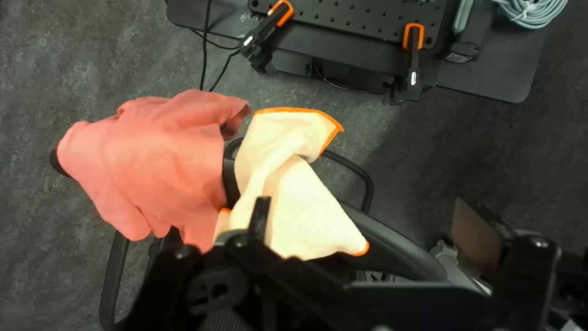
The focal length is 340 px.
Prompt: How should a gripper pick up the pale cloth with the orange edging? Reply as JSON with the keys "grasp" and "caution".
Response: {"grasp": "pinch a raised fold of the fabric and lift slowly", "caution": "avoid snagging the other cloth or the black frame beneath it"}

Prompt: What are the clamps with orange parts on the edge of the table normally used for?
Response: They are normally used to hold things firmly in place, such as fixing a board to a table.

Prompt: what's the real distance the spot at (461, 49) to the pale cloth at (303, 207)
Give it in millimetres. Number only.
Response: 334

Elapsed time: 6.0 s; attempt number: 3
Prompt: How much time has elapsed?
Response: 6.0 s

Prompt: From the camera, how far is the pink cloth at (156, 156) (millimetres)? Number only.
Response: 349

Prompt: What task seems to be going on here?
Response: The gripper seems to be handling cloths draped over a black object, perhaps picking one up or laying it down.

Prompt: By what amount is the spot at (88, 84) deeper than the pale cloth at (303, 207) (millimetres)? Number only.
Response: 1079

